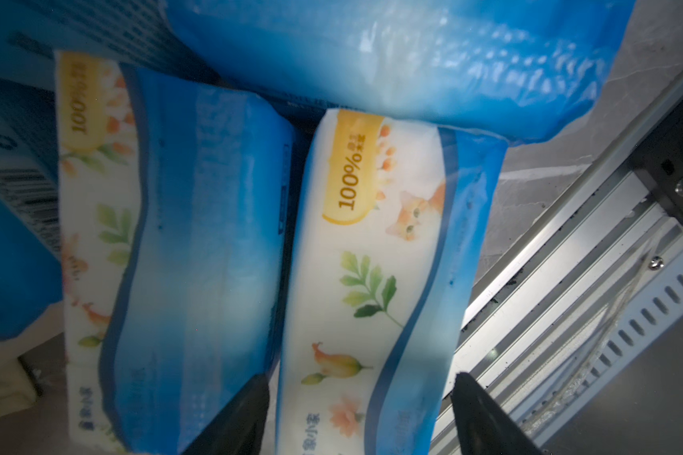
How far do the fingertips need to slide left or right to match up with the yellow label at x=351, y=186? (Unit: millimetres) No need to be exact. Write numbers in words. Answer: Left by four millimetres
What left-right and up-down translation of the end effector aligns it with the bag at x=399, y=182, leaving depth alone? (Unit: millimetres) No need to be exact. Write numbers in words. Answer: Right by eleven millimetres, up by sixty-three millimetres
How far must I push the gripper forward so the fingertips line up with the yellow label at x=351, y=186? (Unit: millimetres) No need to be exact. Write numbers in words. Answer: Twenty-one millimetres
